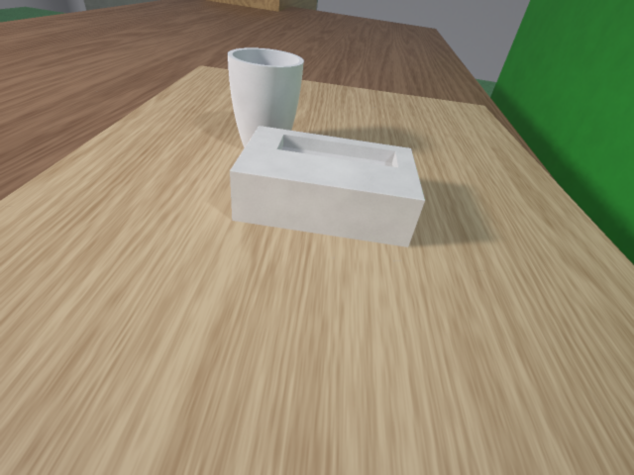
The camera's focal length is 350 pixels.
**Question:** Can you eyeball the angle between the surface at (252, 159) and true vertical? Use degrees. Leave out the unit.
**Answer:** 90

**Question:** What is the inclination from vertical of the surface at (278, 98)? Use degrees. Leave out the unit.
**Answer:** 4

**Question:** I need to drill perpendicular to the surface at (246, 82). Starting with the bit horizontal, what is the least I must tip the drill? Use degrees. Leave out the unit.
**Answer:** 3

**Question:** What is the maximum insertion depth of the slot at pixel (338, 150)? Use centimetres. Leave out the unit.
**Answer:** 1

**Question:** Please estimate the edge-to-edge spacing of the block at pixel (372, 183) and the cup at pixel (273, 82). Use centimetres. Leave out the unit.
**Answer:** 2

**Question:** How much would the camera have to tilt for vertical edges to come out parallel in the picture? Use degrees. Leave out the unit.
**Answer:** 38

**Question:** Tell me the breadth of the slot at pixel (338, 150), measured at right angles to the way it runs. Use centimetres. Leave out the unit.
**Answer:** 3

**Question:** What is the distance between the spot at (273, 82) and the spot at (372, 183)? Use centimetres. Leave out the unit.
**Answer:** 12

